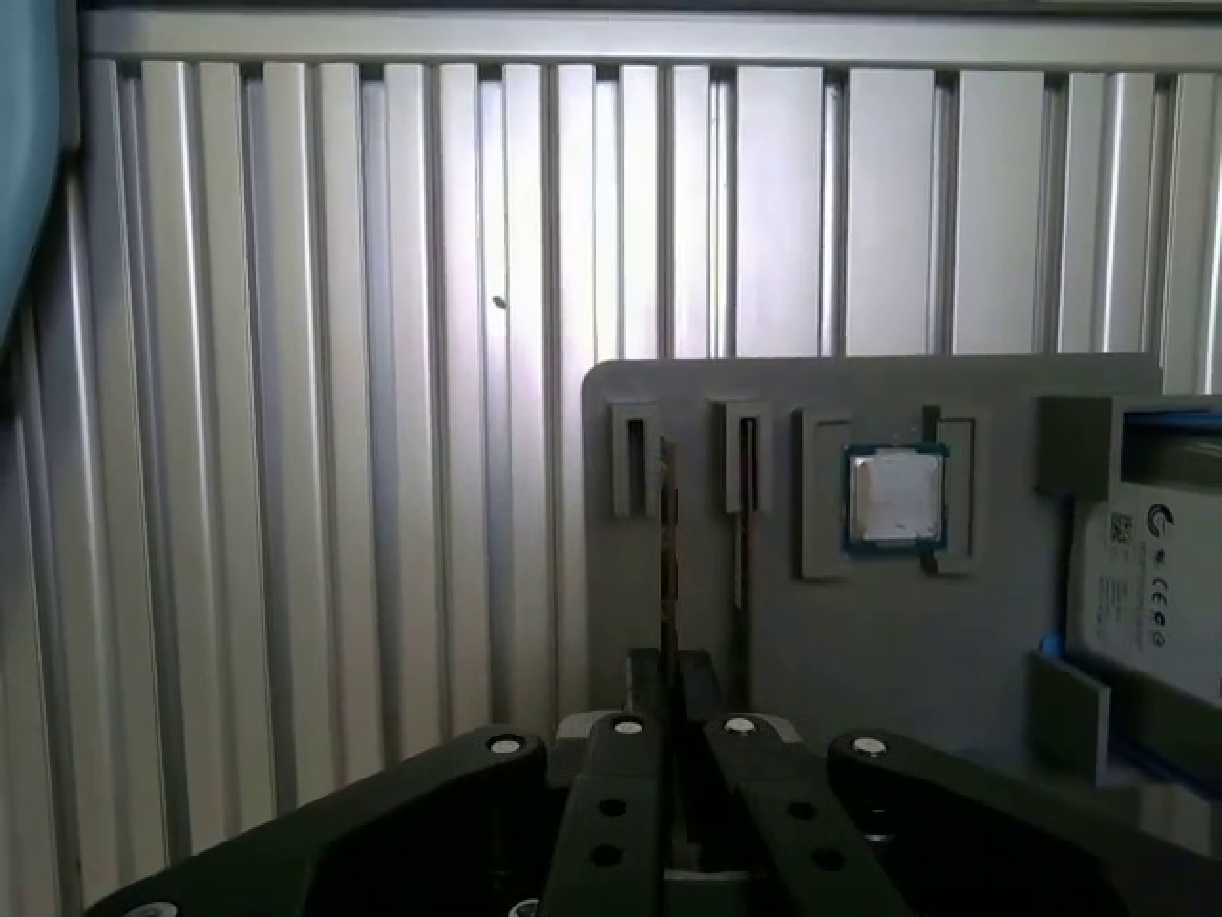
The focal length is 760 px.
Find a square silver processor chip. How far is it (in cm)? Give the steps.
Pixel: (892, 482)
Edge pixels: (895, 447), (895, 545)
Span in the image = 545 - 447 = 98 px
Real span ≈ 3.3 cm
Distance = focal length × real span / span in the image = 760 × 3.3 / 98 = 25.6 cm
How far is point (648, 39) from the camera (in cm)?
25.3
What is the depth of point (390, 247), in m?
0.26
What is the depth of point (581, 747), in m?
0.11
